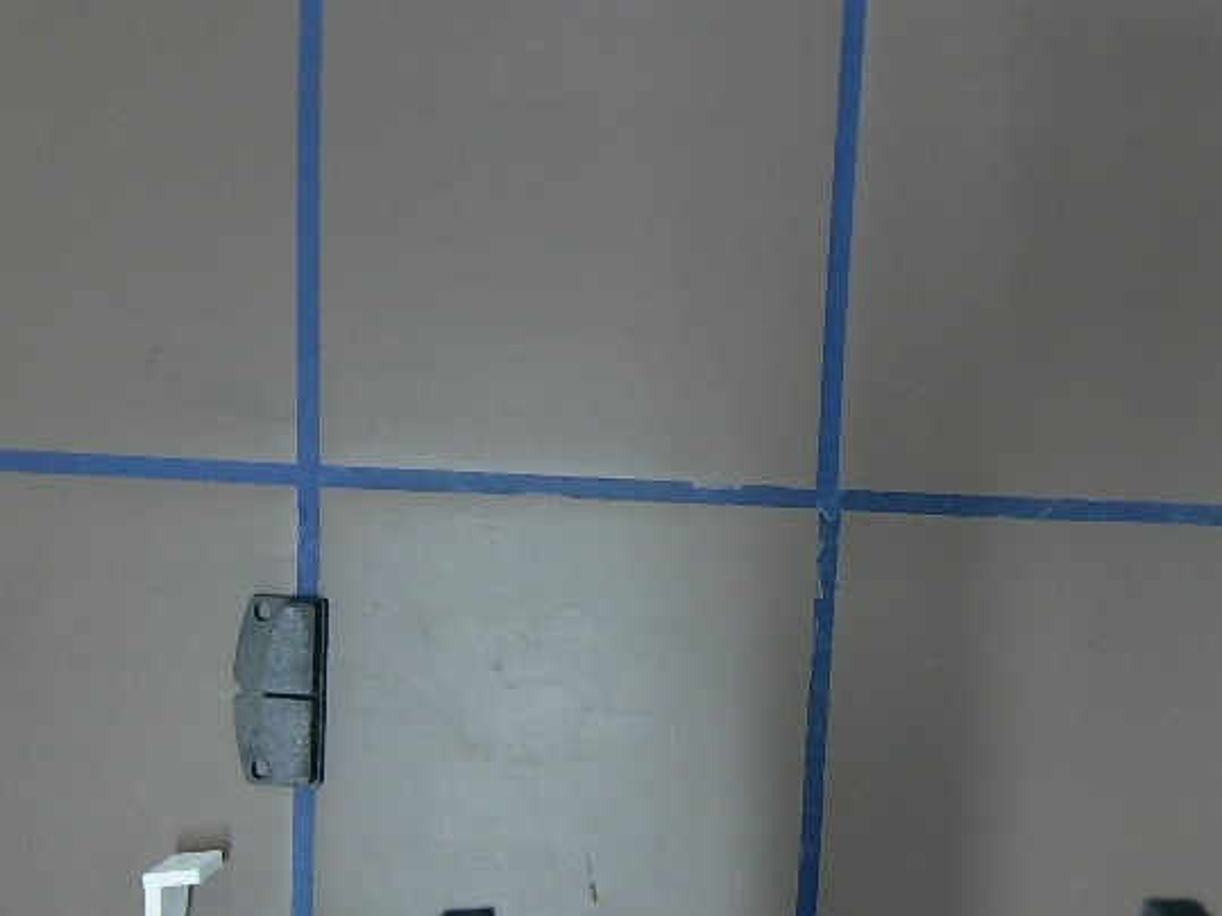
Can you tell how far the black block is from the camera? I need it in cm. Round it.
49

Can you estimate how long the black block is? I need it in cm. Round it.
9

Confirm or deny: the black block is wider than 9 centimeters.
No

